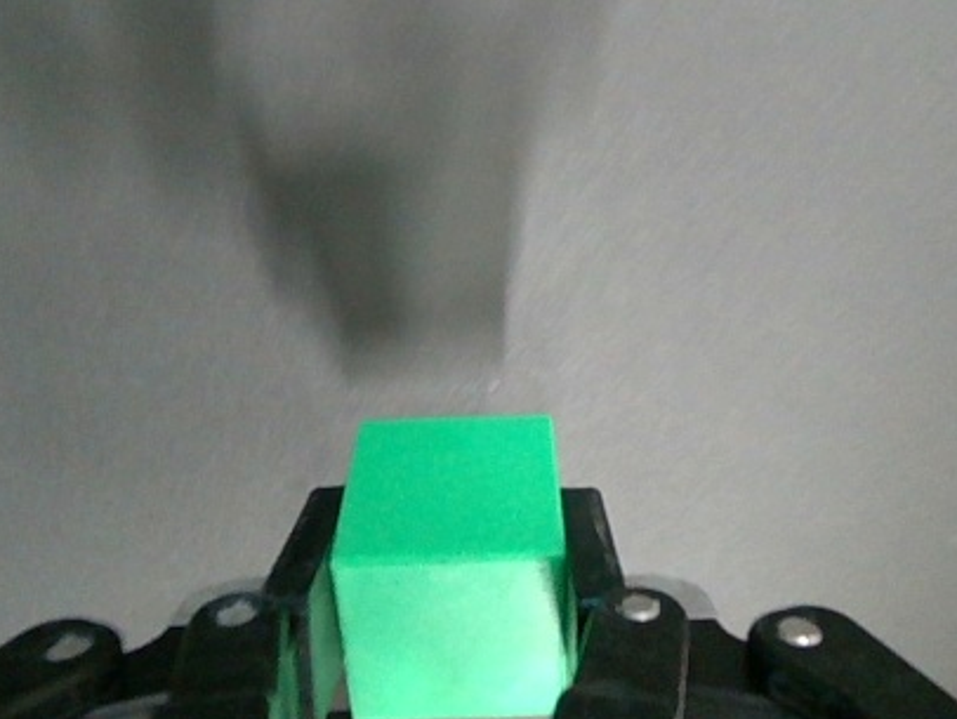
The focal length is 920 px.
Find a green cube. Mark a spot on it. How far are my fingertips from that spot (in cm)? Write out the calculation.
Where the fingertips would meet: at (459, 579), depth ≈ 16.4 cm
Green cube: at (453, 566), depth ≈ 13.2 cm
Ahead = object depth - fingertip depth = 13.2 - 16.4 = -3.2 cm
Right of the fingertips ≈ 0.1 cm
Down from the fingertips ≈ -1.4 cm
Total distance = √(ahead² + right² + down²) = √((-3.2)² + 0.1² + (-1.4)²) = 3.5 cm
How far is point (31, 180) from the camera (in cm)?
16.7
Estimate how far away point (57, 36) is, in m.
0.15
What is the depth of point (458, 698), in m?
0.14
